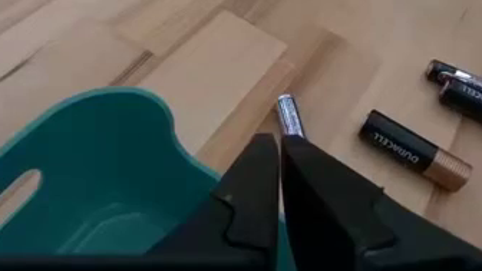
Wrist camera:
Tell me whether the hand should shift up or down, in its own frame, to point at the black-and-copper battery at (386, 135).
down
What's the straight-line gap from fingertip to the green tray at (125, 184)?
7.6 cm
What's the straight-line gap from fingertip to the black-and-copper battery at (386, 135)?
11.3 cm
